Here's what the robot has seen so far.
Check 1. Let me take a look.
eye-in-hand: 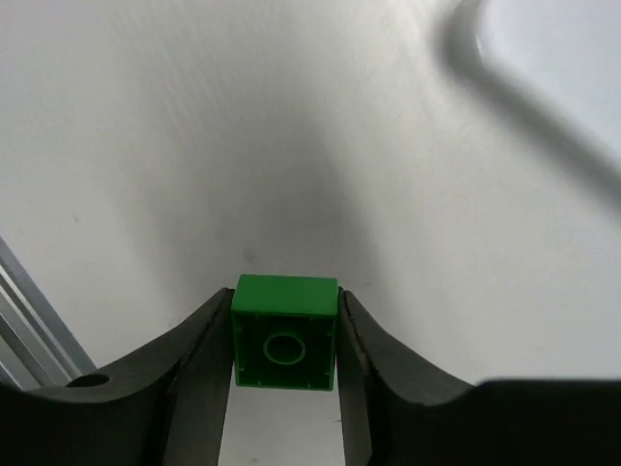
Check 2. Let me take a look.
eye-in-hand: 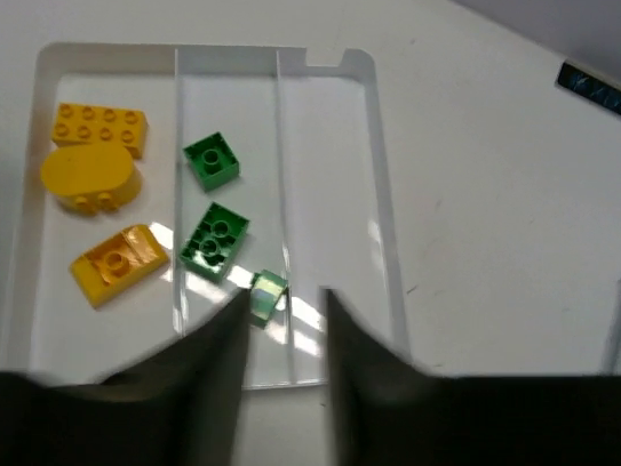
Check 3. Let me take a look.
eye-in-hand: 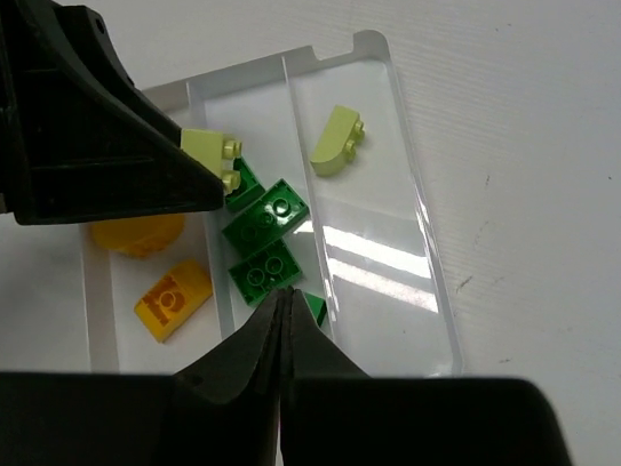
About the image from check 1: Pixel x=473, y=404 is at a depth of 4 centimeters.
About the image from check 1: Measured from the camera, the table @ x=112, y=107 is 18 centimeters away.
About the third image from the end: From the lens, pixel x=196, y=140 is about 19 centimeters away.
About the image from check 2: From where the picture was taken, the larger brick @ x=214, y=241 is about 32 centimeters away.
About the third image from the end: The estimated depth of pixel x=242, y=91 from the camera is 18 centimeters.
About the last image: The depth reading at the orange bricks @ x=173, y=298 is 35 centimeters.
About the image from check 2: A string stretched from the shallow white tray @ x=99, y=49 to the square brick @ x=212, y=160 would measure 12 centimeters.
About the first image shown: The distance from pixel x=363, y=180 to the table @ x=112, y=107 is 11 centimeters.
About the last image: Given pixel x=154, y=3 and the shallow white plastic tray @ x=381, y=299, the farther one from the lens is pixel x=154, y=3.
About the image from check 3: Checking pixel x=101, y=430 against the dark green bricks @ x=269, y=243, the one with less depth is pixel x=101, y=430.
